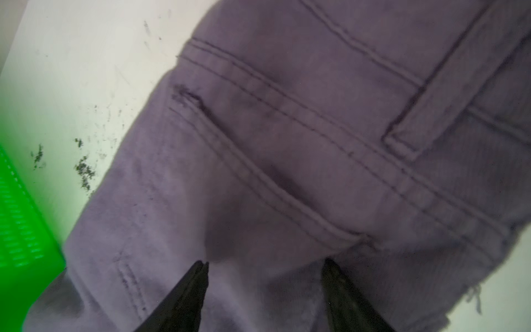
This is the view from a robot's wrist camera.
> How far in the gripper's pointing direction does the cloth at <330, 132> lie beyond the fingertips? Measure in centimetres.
2.5 centimetres.
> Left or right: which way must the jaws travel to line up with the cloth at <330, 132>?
Right.
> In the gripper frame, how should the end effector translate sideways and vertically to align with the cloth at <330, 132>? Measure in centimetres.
Right 3.2 centimetres, up 6.1 centimetres.
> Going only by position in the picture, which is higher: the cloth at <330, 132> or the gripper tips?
The cloth at <330, 132>.
